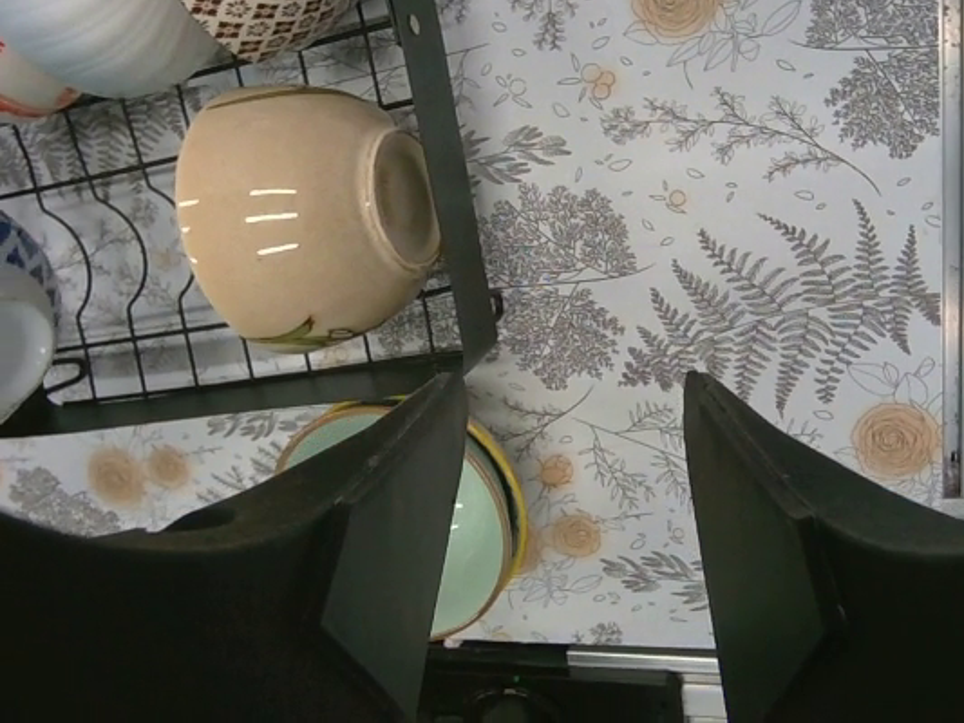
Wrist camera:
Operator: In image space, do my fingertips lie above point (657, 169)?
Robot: no
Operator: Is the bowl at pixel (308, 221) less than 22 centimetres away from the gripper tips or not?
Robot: yes
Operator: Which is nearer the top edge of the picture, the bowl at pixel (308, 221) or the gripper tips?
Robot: the bowl at pixel (308, 221)
